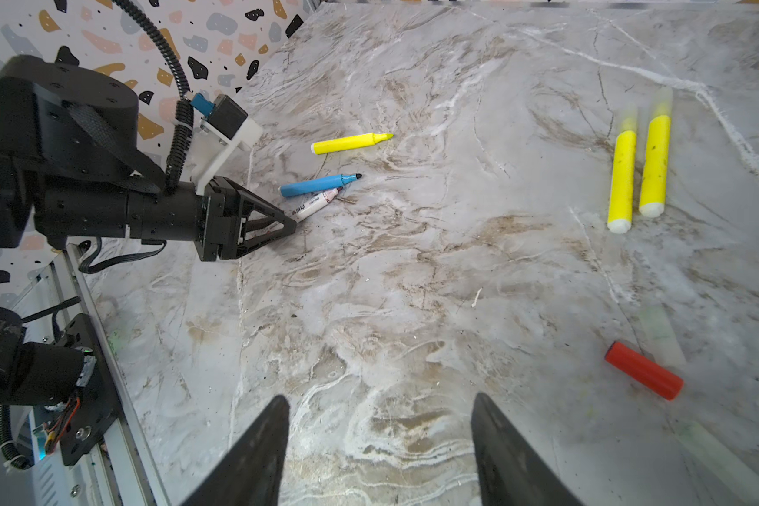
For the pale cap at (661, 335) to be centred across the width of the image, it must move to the left.
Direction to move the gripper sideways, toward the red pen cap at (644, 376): right.
